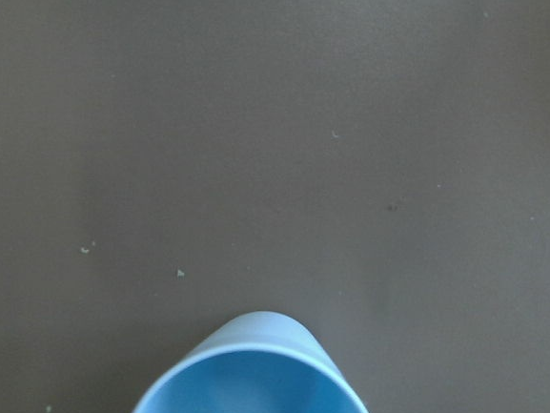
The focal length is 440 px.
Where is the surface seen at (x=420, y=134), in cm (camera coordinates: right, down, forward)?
(6.9, -3.4, 20.9)

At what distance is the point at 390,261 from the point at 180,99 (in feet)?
0.414

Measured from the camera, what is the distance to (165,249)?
21.1 cm

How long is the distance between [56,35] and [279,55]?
0.106 meters

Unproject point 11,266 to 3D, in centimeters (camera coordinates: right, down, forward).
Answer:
(-12.5, 2.9, 21.2)

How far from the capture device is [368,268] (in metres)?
0.209

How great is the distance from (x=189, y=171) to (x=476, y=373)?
16.7cm

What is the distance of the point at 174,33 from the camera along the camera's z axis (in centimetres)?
21.1

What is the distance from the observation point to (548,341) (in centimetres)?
20.7

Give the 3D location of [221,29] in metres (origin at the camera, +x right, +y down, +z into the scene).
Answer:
(-0.025, -0.084, 0.211)

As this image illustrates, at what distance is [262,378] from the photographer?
0.208 meters

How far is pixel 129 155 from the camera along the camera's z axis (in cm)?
21.1

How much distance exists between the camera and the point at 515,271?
207 millimetres

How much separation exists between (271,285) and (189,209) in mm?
53

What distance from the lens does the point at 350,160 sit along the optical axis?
0.209 metres

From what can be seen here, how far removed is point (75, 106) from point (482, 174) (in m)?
0.196

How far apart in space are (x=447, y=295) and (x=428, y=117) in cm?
8.5

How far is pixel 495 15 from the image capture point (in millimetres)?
208
